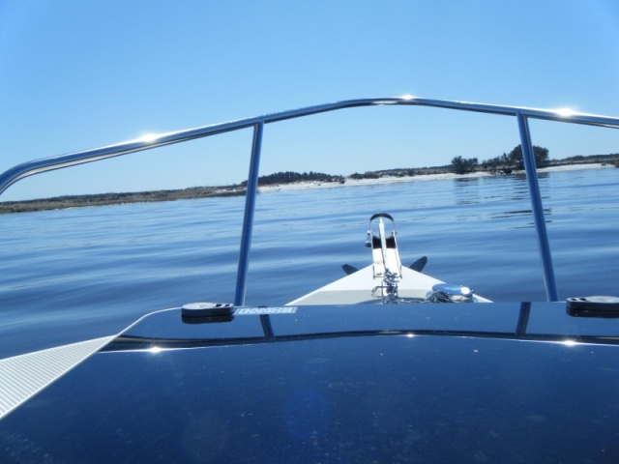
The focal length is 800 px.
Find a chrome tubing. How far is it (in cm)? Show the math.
Position in the image: (538, 210)
Opposite edges: (518, 113), (553, 301)
Size in pixels = sqrt((553 - 518)^2 + (301 - 113)^2) = 191 px
Physical size ≈ 48.0 cm
Depth = focal length * physical size / size in pixels = 800 * 48.0 / 191 = 201.0 cm
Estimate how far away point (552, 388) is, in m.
1.195
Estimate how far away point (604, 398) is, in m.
1.173
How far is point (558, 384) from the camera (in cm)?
120.4
